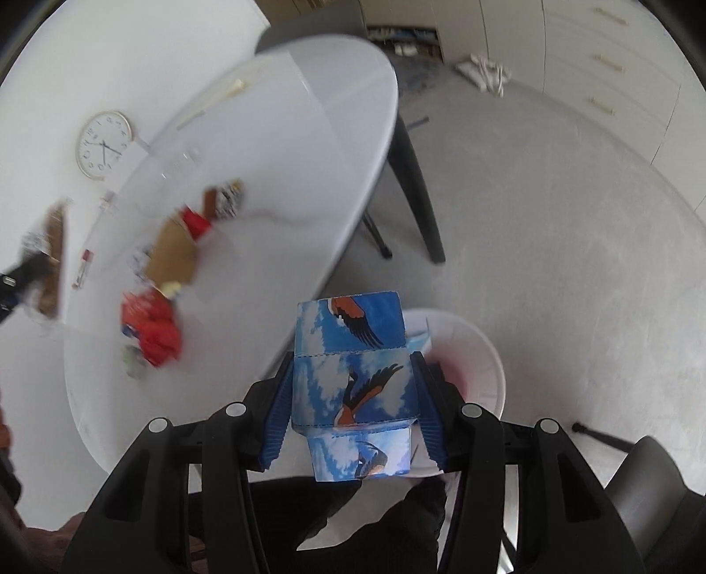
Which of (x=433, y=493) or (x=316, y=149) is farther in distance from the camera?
(x=433, y=493)

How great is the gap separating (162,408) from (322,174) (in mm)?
294

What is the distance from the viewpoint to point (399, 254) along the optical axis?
100.9 centimetres

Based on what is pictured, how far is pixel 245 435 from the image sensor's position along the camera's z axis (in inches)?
2.55

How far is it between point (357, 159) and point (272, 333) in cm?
17.2

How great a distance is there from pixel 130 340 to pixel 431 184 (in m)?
1.15

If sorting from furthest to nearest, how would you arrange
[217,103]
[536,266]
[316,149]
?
[536,266] > [217,103] > [316,149]

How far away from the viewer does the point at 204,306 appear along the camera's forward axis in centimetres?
23.7

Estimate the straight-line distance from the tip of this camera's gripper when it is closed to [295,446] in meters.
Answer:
0.92

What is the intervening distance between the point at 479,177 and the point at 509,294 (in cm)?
53.4

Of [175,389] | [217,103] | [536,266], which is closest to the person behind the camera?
[175,389]

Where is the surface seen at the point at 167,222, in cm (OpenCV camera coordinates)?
(-18.4, -6.8, 22.0)

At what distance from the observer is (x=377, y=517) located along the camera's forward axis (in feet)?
2.32

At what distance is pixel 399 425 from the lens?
96 millimetres

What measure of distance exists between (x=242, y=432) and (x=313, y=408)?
1.23 inches

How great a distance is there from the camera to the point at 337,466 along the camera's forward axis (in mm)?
101

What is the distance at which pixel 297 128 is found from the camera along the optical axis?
0.29m

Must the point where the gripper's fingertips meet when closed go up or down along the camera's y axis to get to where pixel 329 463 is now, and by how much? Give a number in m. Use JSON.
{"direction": "down", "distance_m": 0.040}

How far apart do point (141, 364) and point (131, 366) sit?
35 mm

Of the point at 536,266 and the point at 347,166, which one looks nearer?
the point at 347,166

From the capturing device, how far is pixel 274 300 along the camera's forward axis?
209 millimetres

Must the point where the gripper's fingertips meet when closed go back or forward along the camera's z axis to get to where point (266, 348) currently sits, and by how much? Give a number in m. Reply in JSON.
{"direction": "forward", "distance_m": 0.068}

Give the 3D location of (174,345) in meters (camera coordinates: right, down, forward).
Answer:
(-0.173, 0.053, 0.219)

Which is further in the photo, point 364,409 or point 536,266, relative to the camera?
point 536,266

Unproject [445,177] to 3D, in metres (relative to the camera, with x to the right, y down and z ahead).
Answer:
(0.403, -0.493, 1.062)

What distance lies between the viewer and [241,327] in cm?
21.2

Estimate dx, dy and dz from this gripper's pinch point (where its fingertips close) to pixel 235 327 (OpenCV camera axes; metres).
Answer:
(-0.100, -0.005, 0.085)
